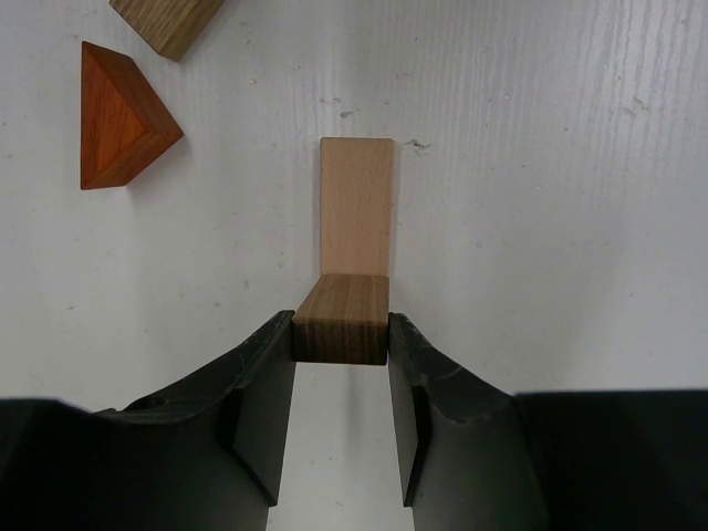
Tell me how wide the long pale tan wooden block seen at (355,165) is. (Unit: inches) 1.2 inches.
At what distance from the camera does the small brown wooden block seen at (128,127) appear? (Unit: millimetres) 172 millimetres.
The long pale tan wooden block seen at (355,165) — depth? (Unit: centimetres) 17.7 centimetres.
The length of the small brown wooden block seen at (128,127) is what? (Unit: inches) 2.0 inches.
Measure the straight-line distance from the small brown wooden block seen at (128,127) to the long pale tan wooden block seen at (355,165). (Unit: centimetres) 9.2 centimetres.
